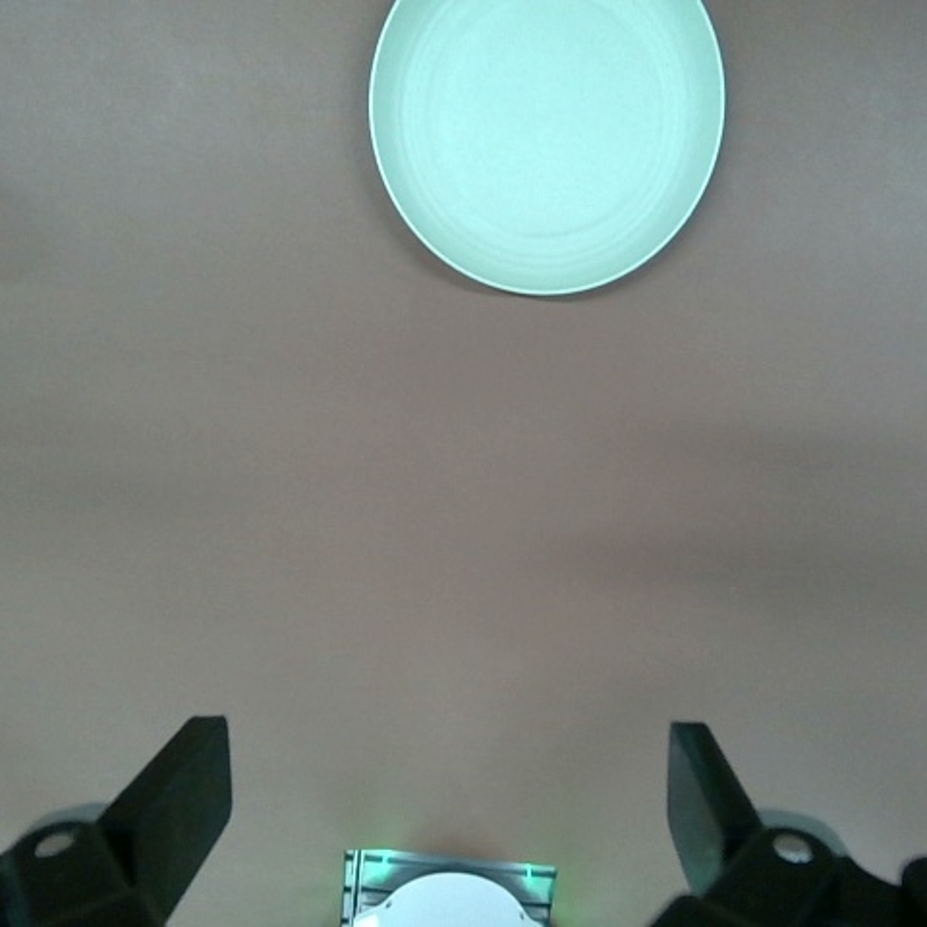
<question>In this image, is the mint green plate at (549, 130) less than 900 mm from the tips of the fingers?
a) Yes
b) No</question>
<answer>a)</answer>
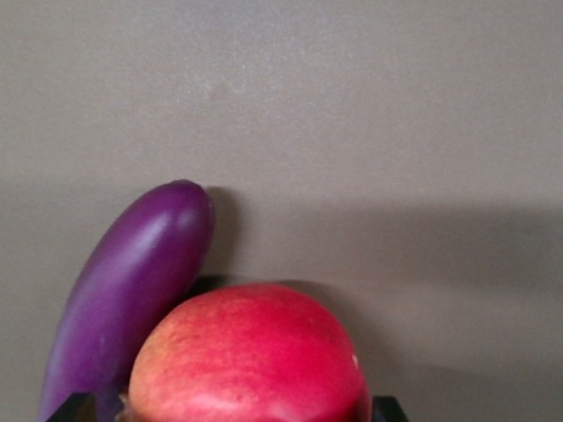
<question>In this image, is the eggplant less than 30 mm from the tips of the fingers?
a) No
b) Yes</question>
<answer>a)</answer>
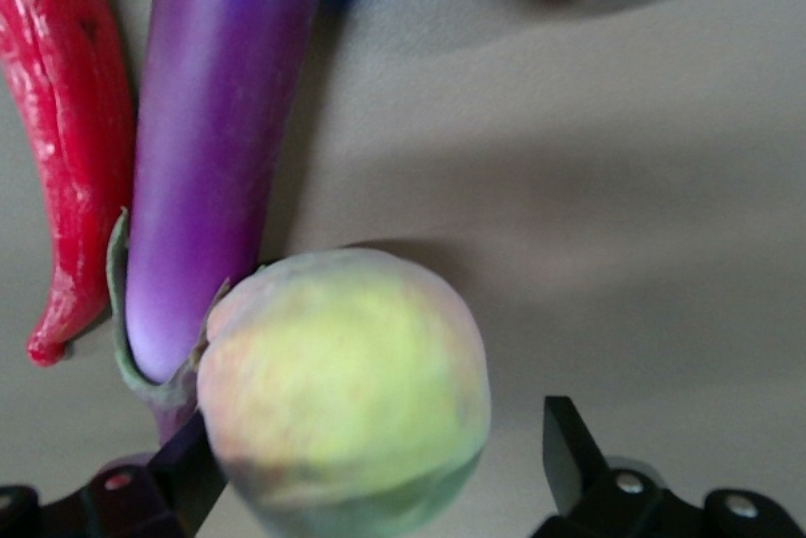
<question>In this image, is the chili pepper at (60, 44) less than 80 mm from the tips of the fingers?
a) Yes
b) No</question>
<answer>b)</answer>
